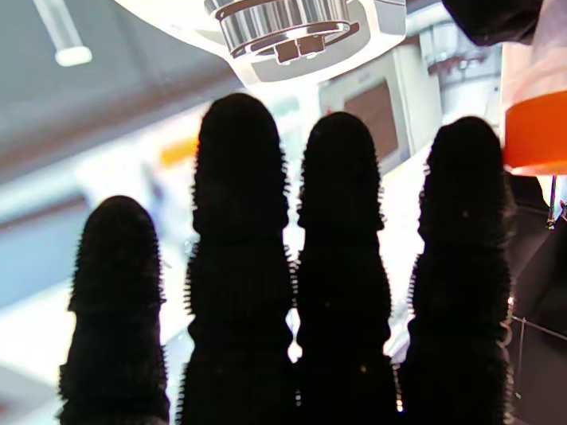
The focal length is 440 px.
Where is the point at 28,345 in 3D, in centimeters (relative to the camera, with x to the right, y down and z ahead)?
(-30.1, 15.9, 54.3)

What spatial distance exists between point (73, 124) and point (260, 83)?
282mm

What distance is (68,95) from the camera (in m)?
0.53

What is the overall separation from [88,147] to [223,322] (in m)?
0.53

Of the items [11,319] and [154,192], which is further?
[154,192]

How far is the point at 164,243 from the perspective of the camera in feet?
2.06

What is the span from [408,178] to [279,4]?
536 mm

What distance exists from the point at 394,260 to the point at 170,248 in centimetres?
61.2

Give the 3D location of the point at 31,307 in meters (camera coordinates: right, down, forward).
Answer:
(-0.295, 0.113, 0.540)

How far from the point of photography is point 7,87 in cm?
50.0

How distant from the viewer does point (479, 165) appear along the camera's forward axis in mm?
100

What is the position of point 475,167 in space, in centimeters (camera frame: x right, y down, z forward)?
(4.6, -1.1, 10.0)

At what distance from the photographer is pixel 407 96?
1002 mm

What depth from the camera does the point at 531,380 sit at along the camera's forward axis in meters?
3.01

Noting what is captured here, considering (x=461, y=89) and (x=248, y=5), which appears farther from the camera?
(x=461, y=89)

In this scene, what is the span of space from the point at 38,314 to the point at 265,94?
44.0 centimetres

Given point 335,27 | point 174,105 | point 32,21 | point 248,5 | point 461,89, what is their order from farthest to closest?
point 461,89 > point 335,27 > point 248,5 > point 174,105 > point 32,21

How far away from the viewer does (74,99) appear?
1.766ft

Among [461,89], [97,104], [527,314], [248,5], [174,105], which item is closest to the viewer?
[97,104]

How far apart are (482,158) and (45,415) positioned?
63.5cm

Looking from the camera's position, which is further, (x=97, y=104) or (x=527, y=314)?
(x=527, y=314)

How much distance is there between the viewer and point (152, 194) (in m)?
0.61

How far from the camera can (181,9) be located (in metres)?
0.60
